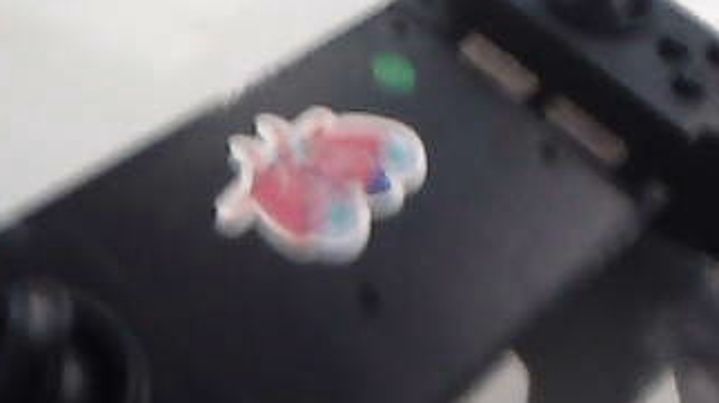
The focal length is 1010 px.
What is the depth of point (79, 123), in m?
0.232
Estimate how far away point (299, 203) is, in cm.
20.1
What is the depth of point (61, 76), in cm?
23.7
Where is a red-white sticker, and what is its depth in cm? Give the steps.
Position in the image: (326, 177)
Edges: (231, 164), (403, 202)
Size in pixels = √((403 - 231)² + (202 - 164)²) = 176 px
Physical size ≈ 3.7 cm
Distance = focal length × physical size / size in pixels = 1010 × 3.7 / 176 = 21.2 cm
